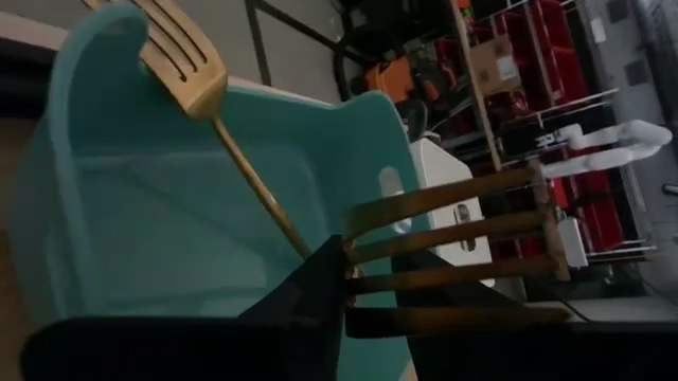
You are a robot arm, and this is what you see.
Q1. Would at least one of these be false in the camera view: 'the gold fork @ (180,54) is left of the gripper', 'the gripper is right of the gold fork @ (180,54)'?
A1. No

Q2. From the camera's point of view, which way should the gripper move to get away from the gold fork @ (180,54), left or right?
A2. Right

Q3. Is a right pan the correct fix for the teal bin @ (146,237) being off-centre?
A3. No

